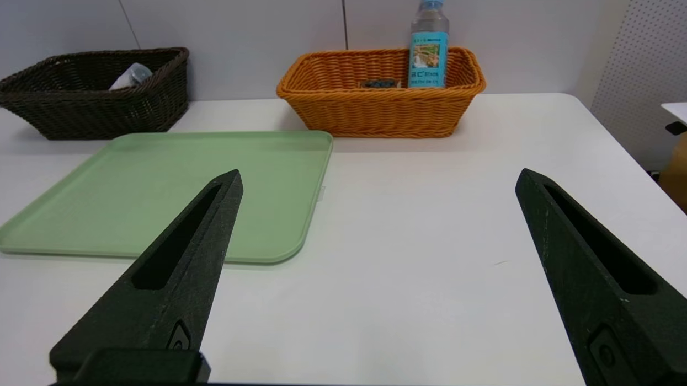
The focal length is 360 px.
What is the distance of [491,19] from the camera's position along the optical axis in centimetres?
57.5

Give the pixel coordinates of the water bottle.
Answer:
[429,47]

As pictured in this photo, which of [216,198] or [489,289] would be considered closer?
[216,198]

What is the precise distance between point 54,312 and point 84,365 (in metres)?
0.367

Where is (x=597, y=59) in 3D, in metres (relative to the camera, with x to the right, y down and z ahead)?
(0.433, -0.227, 0.605)

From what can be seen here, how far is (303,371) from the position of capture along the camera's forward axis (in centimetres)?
26.9

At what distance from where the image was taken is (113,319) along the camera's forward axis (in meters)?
0.069

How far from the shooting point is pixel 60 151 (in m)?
0.615

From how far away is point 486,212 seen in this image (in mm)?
399

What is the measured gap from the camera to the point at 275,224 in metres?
0.409

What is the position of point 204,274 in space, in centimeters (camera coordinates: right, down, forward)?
(-3.6, 2.1, 9.4)

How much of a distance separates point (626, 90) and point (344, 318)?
149.3cm

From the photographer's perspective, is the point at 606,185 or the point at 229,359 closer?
the point at 229,359

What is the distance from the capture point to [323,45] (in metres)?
0.638

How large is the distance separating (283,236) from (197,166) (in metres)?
0.219

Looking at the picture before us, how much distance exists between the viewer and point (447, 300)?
30.9cm

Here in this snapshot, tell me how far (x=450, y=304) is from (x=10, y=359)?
1.223ft

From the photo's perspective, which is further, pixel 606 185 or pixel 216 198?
pixel 606 185
